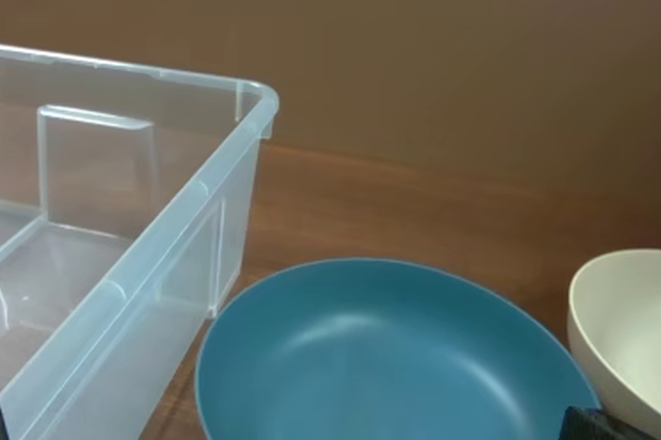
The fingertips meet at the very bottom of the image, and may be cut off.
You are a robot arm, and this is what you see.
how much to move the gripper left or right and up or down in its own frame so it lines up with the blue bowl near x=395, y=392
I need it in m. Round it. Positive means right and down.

(0.06, 0.16)

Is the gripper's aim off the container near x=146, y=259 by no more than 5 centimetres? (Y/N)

N

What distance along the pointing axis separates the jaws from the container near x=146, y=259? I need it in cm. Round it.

11

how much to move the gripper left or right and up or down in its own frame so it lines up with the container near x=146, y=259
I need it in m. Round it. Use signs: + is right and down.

(-0.06, 0.03)

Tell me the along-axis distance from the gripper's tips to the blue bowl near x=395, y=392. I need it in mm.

193

